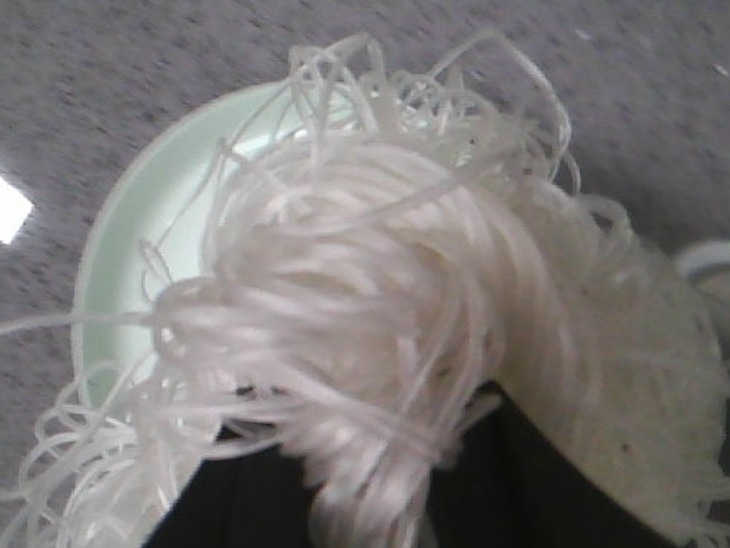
Operator: Looking at this photo, what's the depth of the surface at (602, 245)?
Robot: It's 14.3 centimeters away.
Operator: The surface at (515, 102) — depth?
Robot: The surface at (515, 102) sits about 28.9 centimeters away.
Operator: What is the direct line distance between the surface at (338, 306) and the surface at (372, 270)?
Robot: Around 0.9 centimeters.
Operator: How big is the depth gap between the surface at (147, 483) and the surface at (386, 502)?
Robot: 4.1 centimeters.
Operator: Does the surface at (338, 306) lie beyond 7 centimeters of the camera? Reply YES or NO.
Robot: YES
